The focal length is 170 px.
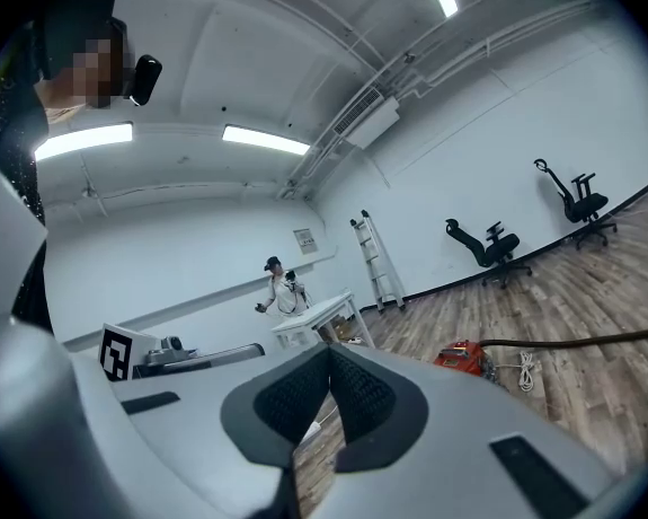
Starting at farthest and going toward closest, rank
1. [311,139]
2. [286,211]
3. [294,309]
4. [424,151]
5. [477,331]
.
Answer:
[286,211]
[311,139]
[424,151]
[294,309]
[477,331]

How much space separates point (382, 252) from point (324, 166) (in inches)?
93.69

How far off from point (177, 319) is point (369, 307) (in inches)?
149.10

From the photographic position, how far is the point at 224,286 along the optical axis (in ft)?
8.166

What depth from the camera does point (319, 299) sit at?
358.9cm

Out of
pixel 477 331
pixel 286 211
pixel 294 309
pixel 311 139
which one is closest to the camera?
pixel 477 331

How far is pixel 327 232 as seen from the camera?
4.343 metres

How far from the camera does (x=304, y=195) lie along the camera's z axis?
4.309m

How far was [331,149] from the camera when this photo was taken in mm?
3024

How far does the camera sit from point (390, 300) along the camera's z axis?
3.430 meters

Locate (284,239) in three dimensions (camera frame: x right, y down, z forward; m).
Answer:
(-0.831, -0.418, 3.530)

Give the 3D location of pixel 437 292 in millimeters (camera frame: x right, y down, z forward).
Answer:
(2083, 598, 2725)

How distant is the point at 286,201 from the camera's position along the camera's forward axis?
3.948 metres

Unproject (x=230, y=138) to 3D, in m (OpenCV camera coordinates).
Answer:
(-1.124, -1.460, 1.665)

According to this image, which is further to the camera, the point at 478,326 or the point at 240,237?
the point at 240,237

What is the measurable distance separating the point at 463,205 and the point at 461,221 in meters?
0.255

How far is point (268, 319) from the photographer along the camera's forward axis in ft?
9.221

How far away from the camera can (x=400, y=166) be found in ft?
8.946

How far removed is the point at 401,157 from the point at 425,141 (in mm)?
501

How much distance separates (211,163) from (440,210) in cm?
390.3

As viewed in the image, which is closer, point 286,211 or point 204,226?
point 204,226

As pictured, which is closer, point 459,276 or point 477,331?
point 477,331

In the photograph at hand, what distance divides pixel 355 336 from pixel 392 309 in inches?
40.65
